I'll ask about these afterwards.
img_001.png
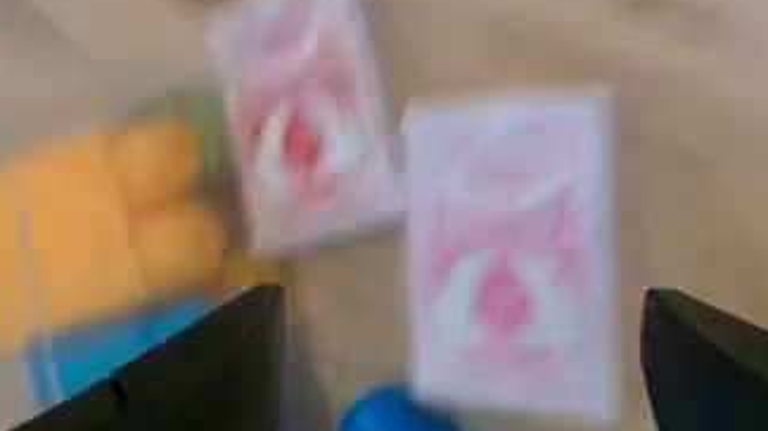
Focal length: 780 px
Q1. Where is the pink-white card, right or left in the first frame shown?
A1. right

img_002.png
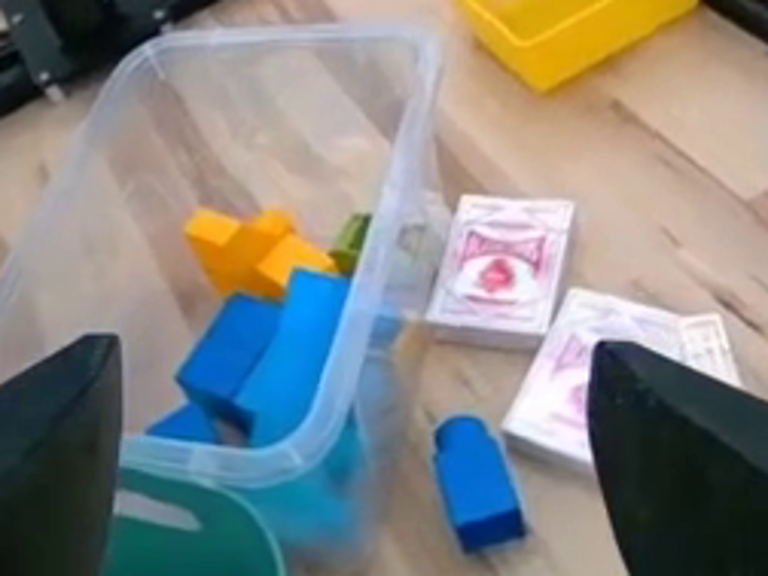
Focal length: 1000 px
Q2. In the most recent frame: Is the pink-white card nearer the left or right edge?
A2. right

